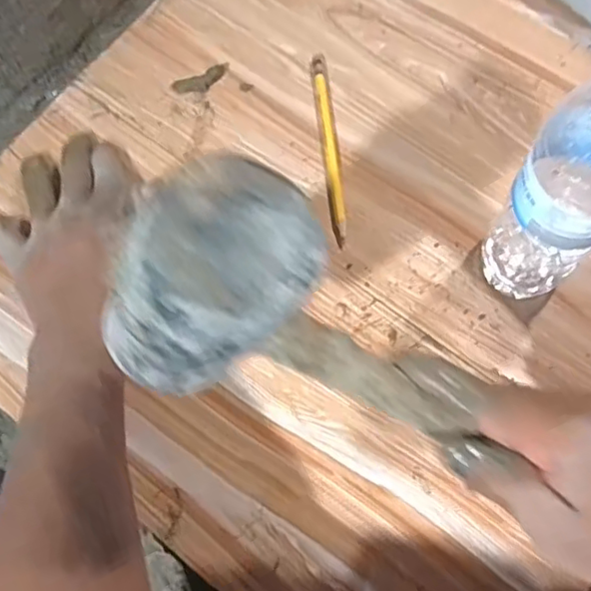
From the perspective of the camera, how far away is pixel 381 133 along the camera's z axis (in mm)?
491

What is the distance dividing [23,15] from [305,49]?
0.690ft

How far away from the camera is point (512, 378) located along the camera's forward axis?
1.361ft

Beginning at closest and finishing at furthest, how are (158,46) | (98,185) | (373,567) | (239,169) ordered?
(239,169) → (373,567) → (98,185) → (158,46)

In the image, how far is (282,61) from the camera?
52.0cm

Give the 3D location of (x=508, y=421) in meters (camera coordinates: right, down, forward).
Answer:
(0.092, 0.054, 0.251)

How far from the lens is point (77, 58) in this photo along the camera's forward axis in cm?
54.8

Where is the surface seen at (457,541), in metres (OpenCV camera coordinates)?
(0.106, 0.162, 0.383)

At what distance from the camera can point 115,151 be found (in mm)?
500

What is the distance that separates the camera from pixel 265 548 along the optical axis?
39.6 centimetres

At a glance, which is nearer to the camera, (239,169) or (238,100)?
(239,169)

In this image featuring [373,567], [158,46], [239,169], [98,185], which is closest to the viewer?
[239,169]

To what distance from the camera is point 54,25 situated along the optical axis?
51.8cm

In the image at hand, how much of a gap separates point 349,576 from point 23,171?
15.07 inches

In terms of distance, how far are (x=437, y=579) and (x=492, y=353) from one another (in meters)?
0.16

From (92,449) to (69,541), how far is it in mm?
47

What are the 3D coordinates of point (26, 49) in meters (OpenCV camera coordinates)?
(-0.203, -0.188, 0.510)

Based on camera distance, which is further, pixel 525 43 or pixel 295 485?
pixel 525 43

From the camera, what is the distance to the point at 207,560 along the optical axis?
0.40 m

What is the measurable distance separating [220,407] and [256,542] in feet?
0.31

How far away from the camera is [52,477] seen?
312 mm

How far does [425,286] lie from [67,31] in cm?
35.6
